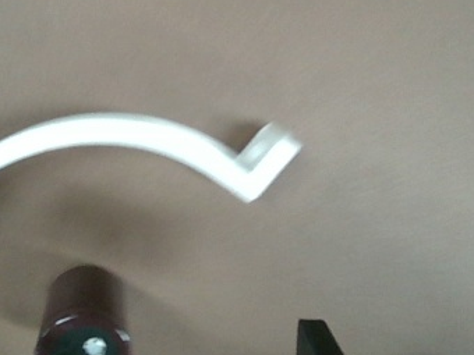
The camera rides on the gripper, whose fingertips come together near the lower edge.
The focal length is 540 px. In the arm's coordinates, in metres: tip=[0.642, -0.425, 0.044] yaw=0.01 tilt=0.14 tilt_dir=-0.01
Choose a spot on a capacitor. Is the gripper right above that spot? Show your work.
Capacitor: at (81, 340)
Spot straight below the gripper: (137, 348)
Gap right in the image ≈ -0.017 m
Gap up in the image ≈ 0.005 m
Image right, in the arm's axes = (cos(yaw), sin(yaw)) = (cos(0.01), sin(0.01)) = (1.000, 0.010)
Image up, in the arm's axes = (-sin(yaw), cos(yaw)) = (-0.010, 1.000)
Move = gap right · image right + gap up · image up = -0.017 · (1.000, 0.010) + 0.005 · (-0.010, 1.000) = (-0.017, 0.005) m
Target = tip + move = (0.642, -0.425) + (-0.017, 0.005) = (0.625, -0.420) m
Distance to move = √((-0.017)² + 0.005²) = 0.018 m
Lined up (within 0.02 m)? 0.018 < 0.02, so yes
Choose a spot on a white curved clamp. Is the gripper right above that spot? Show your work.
White curved clamp: at (70, 142)
Spot straight below the gripper: (137, 348)
Gap right in the image ≈ -0.018 m
Gap up in the image ≈ 0.062 m
Image right, in the arm's axes = (cos(yaw), sin(yaw)) = (cos(0.01), sin(0.01)) = (1.000, 0.010)
Image up, in the arm's axes = (-sin(yaw), cos(yaw)) = (-0.010, 1.000)
Move = gap right · image right + gap up · image up = -0.018 · (1.000, 0.010) + 0.062 · (-0.010, 1.000) = (-0.019, 0.062) m
Target = tip + move = (0.642, -0.425) + (-0.019, 0.062) = (0.623, -0.363) m
Distance to move = √((-0.019)² + 0.062²) = 0.065 m
Lined up (within 0.02 m)? 0.065 ≥ 0.02, so no
